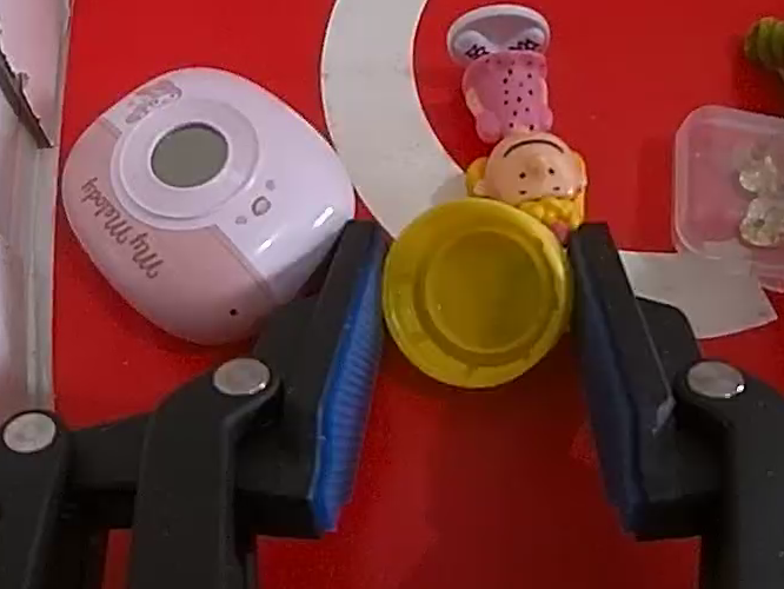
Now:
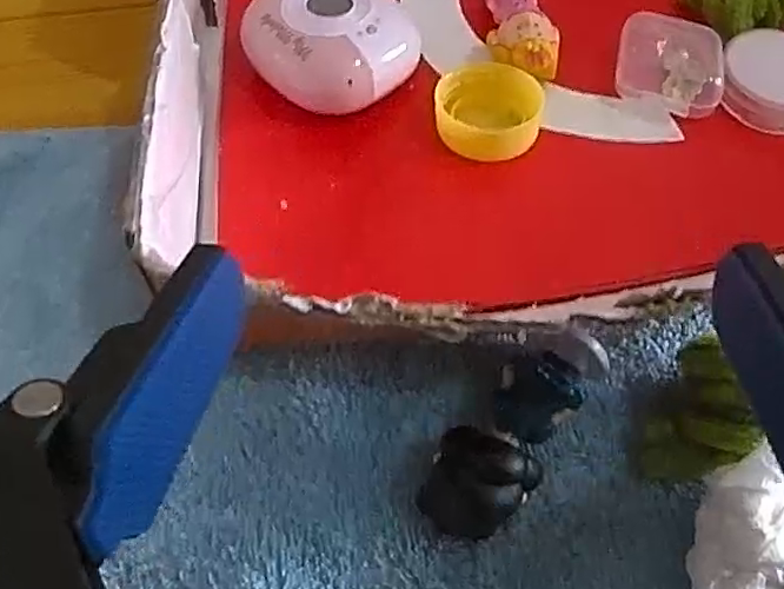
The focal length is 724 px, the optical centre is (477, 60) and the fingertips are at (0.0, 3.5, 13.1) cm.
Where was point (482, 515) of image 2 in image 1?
out of view
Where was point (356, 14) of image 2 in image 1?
[234, 175]
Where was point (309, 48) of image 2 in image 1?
[156, 256]
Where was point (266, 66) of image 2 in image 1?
[105, 264]
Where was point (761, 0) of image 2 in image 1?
out of view
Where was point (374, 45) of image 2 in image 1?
[267, 236]
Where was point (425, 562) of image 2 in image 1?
out of view
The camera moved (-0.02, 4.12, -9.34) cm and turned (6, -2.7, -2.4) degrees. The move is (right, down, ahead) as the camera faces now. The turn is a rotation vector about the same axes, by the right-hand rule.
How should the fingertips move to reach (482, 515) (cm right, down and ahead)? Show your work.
Match in image 1: out of view, so can't triangulate
Depth: about 12.4 cm
Right of the camera: about 0.1 cm
Down from the camera: about 9.1 cm
From the fingertips = (right, down, depth) - fingertips = (0.1, 9.1, 12.4) - (0.0, 3.5, 13.1) = (0.1, 5.6, -0.7) cm
Is that point where the fingertips would close? no
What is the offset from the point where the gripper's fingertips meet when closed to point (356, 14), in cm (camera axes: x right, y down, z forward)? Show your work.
Match in image 1: (234, 175)
Lens distortion: small
Without the rotation = (234, 175) rotated by (-6, 2.7, 2.4) degrees = (260, 242)
Disparity in y = 242 - 14 = 228 px
Pixels from centre = 242 - 60 = 182 px
Depth = (focal length * move down - pixels from centre * move ahead) / disparity = (724 * 4.12 - 182 * (-9.34)) / 228 = (2982.88 - (-1699.88)) / 228 = 4682.76 / 228 = 20.5 cm
Right of the camera = (x - centre x) * depth / focal length = (356 - 477) * 20.5 / 724 = -3.4 cm
Down from the camera = (y - centre y) * depth / focal length = (14 - 60) * 20.5 / 724 = -1.3 cm
From the fingertips = (right, down, depth) - fingertips = (-3.4, -1.3, 20.5) - (0.0, 3.5, 13.1) = (-3.4, -4.8, 7.4) cm
Is that point where the fingertips would close? no
